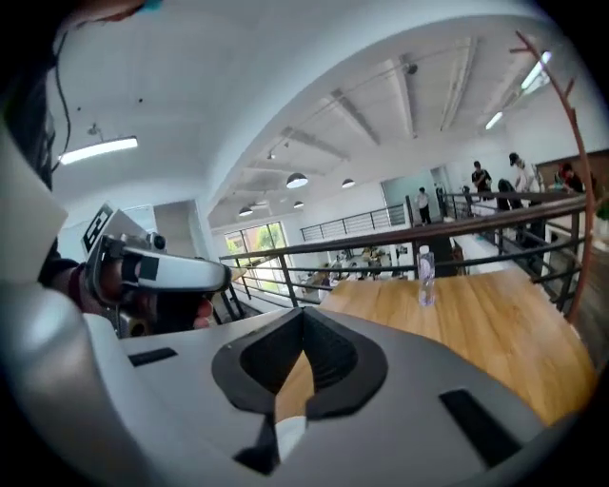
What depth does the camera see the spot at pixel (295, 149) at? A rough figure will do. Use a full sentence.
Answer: The distance between the lens and the spot at pixel (295, 149) is 408 cm.
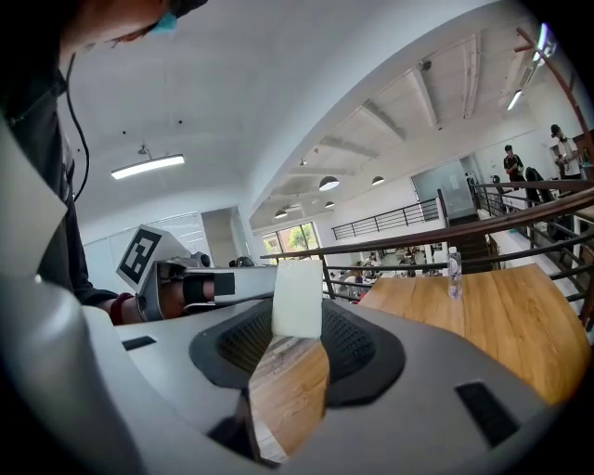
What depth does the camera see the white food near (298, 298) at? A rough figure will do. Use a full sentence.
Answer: The distance between the lens and the white food near (298, 298) is 11 cm.
